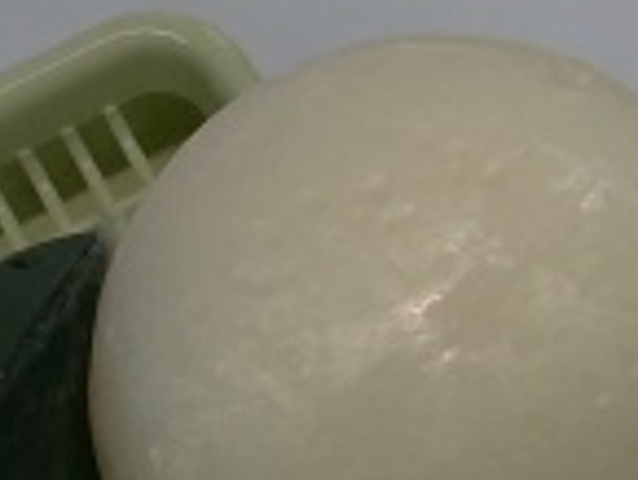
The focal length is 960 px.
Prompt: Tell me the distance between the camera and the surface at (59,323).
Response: 8.2 centimeters

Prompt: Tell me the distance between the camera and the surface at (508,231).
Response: 7.6 centimeters

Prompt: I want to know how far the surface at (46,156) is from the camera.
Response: 17.7 centimeters

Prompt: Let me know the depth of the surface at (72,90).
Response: 17.2 centimeters

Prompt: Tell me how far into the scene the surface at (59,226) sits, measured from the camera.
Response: 17.8 centimeters

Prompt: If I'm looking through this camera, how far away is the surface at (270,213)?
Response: 8.1 centimeters

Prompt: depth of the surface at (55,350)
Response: 8.1 centimeters

